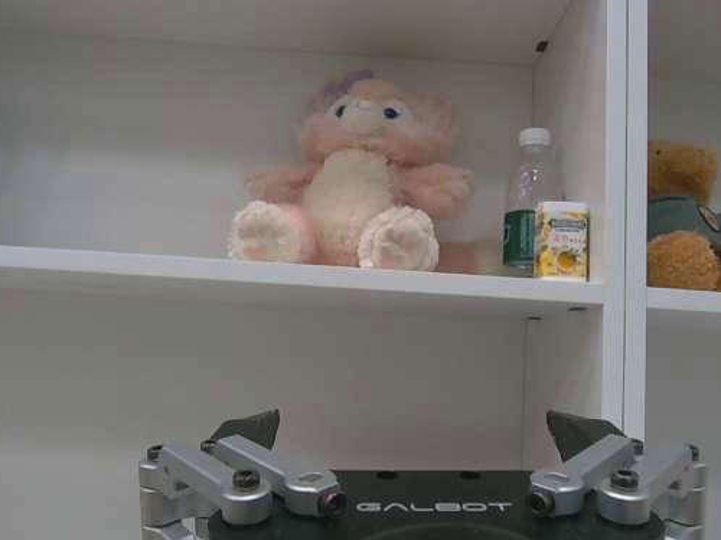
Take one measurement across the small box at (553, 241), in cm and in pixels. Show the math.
Physical span ≈ 4.7 cm
Edges: (535, 241), (587, 241)
Apparent span = 587 - 535 = 52 px
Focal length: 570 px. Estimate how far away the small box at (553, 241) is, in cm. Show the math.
Depth = focal length · physical span / apparent span = 570 · 4.7 / 52 = 51.5 cm
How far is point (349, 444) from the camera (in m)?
0.695
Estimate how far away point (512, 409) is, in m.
0.708
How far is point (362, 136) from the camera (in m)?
0.617
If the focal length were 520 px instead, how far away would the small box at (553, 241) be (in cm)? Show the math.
Depth = focal length · physical span / apparent span = 520 · 4.7 / 52 = 47.0 cm
